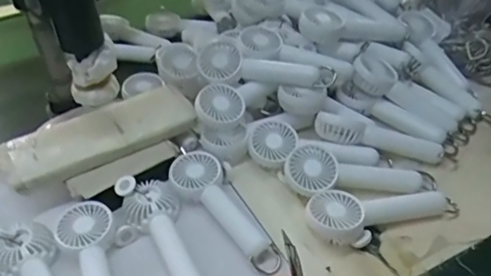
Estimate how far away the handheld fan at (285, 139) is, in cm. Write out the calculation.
Edge pixels: (249, 154), (375, 150)
True size ≈ 14.4 cm
Apparent size = √((375 - 249)² + (154 - 150)²) = 126 px
Focal length ≈ 480 px
Distance = focal length × true size / apparent size = 480 × 14.4 / 126 = 54.9 cm
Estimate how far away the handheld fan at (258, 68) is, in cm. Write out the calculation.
Edge pixels: (196, 59), (336, 73)
True size ≈ 17.3 cm
Apparent size = √((336 - 196)² + (73 - 59)²) = 141 px
Distance = focal length × true size / apparent size = 480 × 17.3 / 141 = 58.9 cm
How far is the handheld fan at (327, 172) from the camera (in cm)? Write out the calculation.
Edge pixels: (288, 156), (418, 190)
True size ≈ 14.6 cm
Apparent size = √((418 - 288)² + (190 - 156)²) = 134 px
Distance = focal length × true size / apparent size = 480 × 14.6 / 134 = 52.3 cm
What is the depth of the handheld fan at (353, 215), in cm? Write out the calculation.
Edge pixels: (305, 207), (448, 210)
True size ≈ 14.7 cm
Apparent size = √((448 - 305)² + (210 - 207)²) = 143 px
Distance = focal length × true size / apparent size = 480 × 14.7 / 143 = 49.3 cm
